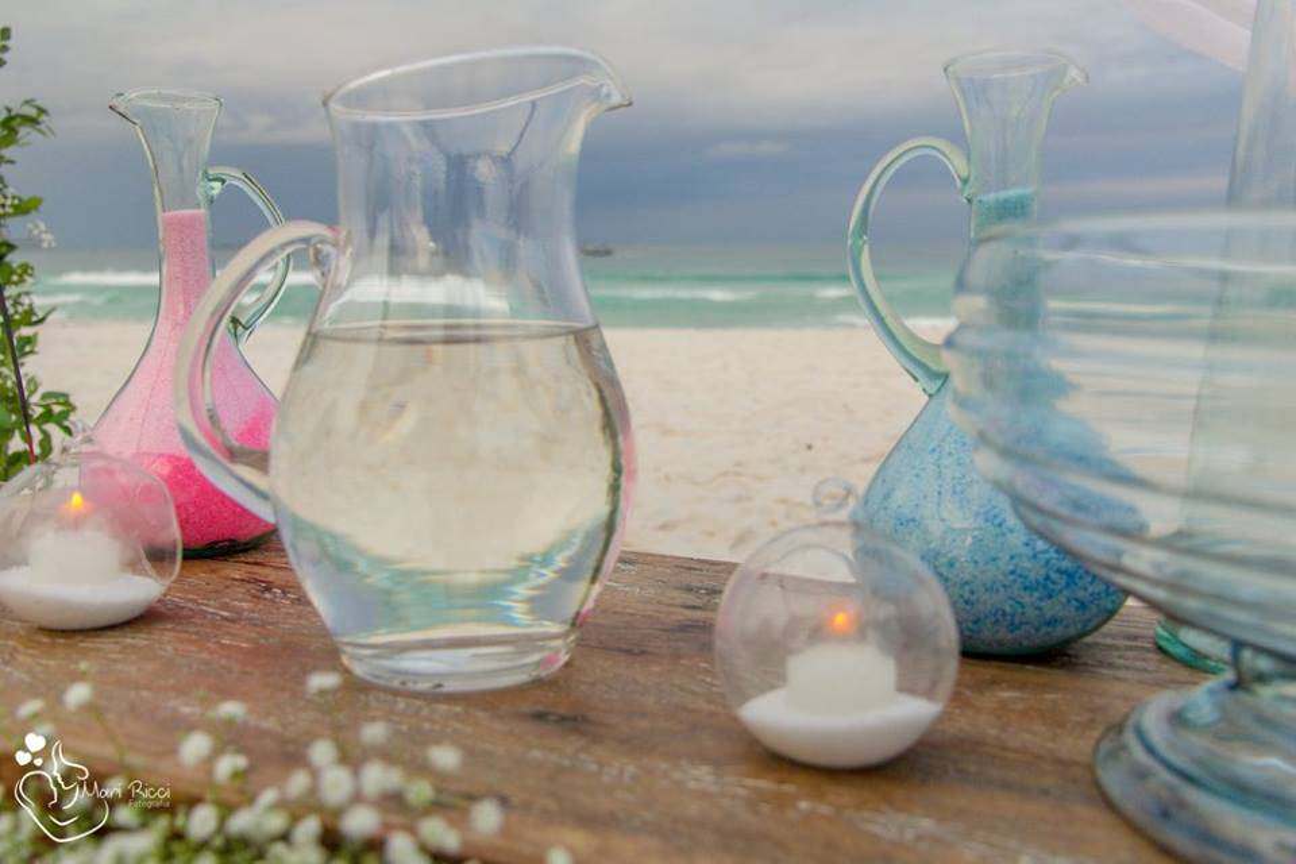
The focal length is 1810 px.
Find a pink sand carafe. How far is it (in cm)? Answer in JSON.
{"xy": [176, 304], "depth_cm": 89.5}
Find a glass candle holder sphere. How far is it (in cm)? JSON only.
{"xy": [834, 647], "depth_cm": 63.4}
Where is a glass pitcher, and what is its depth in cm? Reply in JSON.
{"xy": [442, 378], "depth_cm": 66.6}
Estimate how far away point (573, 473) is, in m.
0.679
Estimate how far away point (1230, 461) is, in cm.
64.2
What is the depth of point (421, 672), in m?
0.701
